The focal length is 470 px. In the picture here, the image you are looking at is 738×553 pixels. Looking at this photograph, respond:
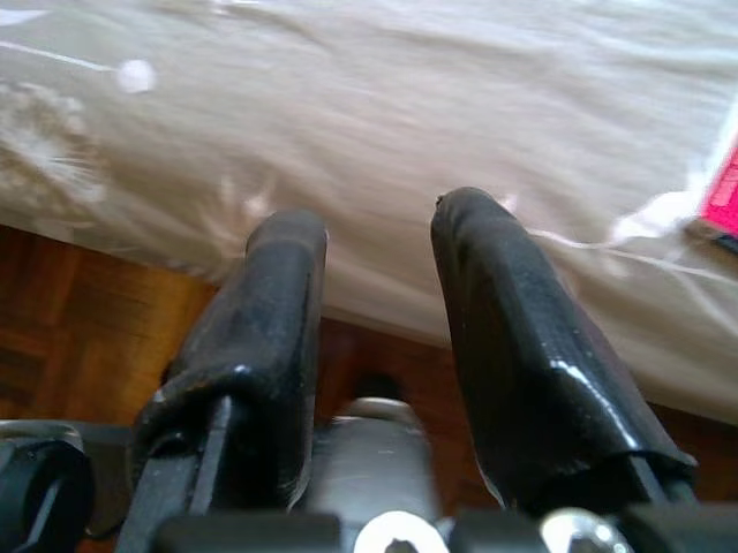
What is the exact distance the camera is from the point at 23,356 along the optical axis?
889 mm

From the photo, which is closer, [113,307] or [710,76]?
[710,76]

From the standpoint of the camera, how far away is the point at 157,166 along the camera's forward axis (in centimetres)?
29.7

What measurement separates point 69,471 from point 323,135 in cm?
30.4

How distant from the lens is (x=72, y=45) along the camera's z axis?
28.7 cm

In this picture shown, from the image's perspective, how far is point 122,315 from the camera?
2.900 feet

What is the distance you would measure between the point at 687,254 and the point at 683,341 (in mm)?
59

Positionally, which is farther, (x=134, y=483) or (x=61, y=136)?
(x=61, y=136)

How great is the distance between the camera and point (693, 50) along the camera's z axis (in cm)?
29.2

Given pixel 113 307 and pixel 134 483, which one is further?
pixel 113 307

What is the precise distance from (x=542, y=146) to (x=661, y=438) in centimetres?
25.2

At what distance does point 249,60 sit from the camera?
0.29 metres

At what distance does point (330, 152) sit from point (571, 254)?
163 millimetres

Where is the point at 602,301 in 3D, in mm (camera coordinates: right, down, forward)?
(153, 18, 294)

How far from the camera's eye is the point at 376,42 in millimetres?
288

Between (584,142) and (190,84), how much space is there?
249mm

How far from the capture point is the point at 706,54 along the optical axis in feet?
0.96

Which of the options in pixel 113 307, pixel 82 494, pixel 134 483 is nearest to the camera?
pixel 134 483

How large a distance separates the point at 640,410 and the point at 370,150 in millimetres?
242

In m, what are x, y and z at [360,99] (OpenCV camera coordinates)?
(-0.003, -0.108, 0.286)

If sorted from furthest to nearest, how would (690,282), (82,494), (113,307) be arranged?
1. (113,307)
2. (82,494)
3. (690,282)

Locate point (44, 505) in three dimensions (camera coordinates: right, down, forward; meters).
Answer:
(-0.215, 0.156, 0.307)

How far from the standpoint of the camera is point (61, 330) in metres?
0.89
